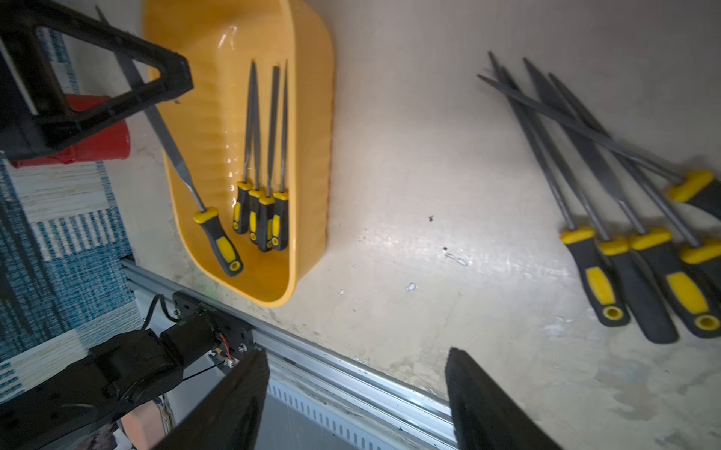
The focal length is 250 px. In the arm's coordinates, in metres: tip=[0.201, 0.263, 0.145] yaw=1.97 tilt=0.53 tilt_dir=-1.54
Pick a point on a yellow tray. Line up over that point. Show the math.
Yellow tray: pixel (223, 33)
Spot straight below the gripper: (437, 246)
Gap right in the image ≈ -0.223 m
Gap up in the image ≈ 0.176 m
Image right, in the arm's axes = (cos(yaw), sin(yaw)) = (cos(1.97), sin(1.97)) = (-0.389, 0.921)
Image up, in the arm's axes = (-sin(yaw), cos(yaw)) = (-0.921, -0.389)
Move = gap right × image right + gap up × image up = -0.223 × (-0.389, 0.921) + 0.176 × (-0.921, -0.389) = (-0.075, -0.274) m
Target = tip + move = (0.201, 0.263) + (-0.075, -0.274) = (0.126, -0.011) m
Length of the move = √((-0.075)² + (-0.274)²) = 0.284 m
Lined up already (within 0.02 m)? 0.284 ≥ 0.02, so no
